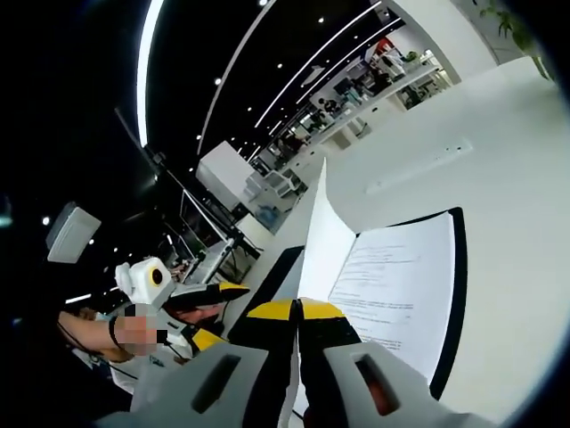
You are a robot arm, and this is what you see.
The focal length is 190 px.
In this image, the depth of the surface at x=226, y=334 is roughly 41.5 cm.
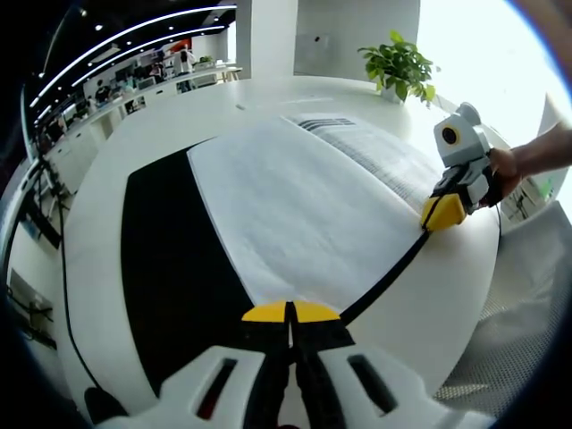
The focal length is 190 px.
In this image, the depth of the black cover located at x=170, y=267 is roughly 13.2 cm.
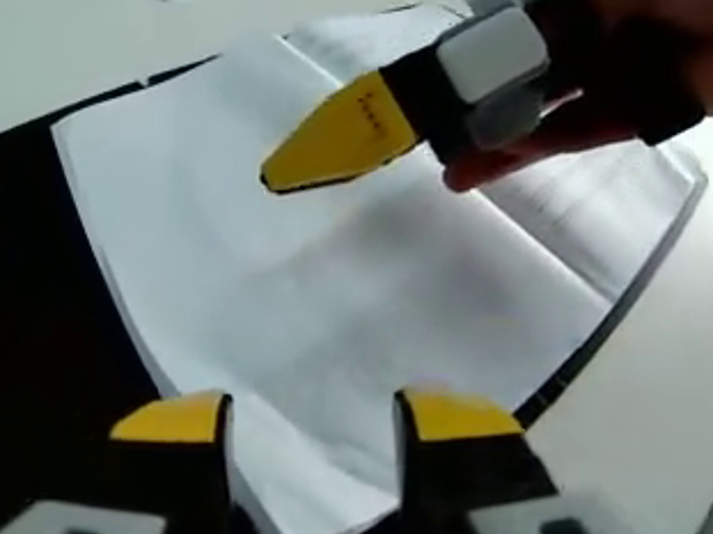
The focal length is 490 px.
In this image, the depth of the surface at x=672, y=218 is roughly 26.1 cm.
